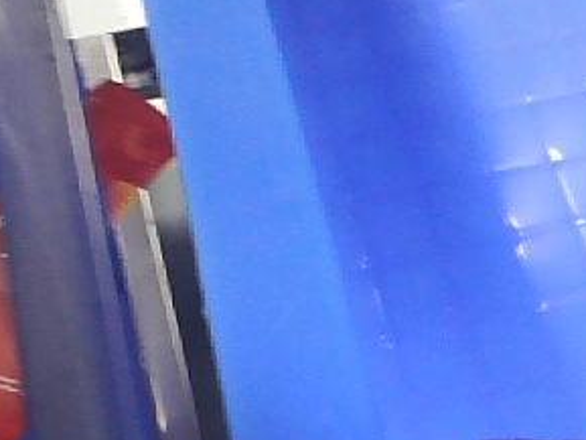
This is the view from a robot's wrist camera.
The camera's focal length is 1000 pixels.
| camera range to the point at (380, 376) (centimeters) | 29.1 |
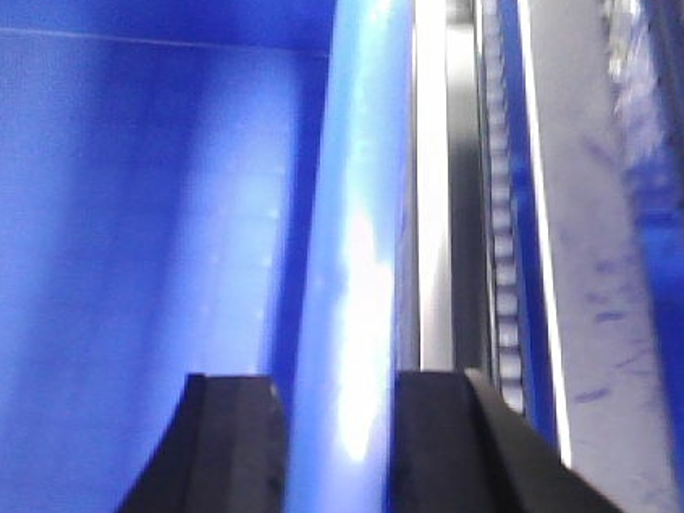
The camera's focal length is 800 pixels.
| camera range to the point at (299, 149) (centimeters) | 34.3 |
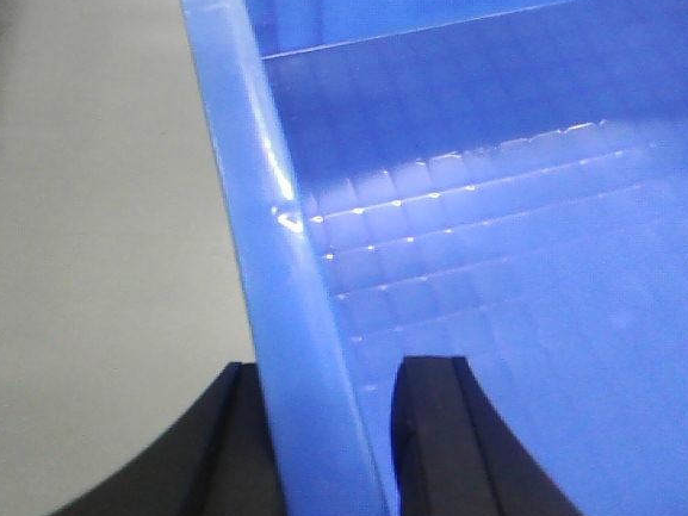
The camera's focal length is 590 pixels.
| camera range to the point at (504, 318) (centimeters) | 27.1 |
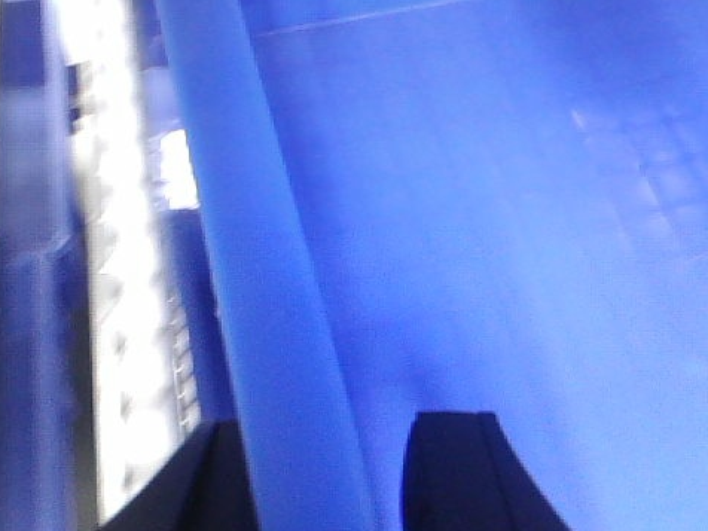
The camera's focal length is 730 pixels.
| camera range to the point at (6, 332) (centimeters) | 36.1 |
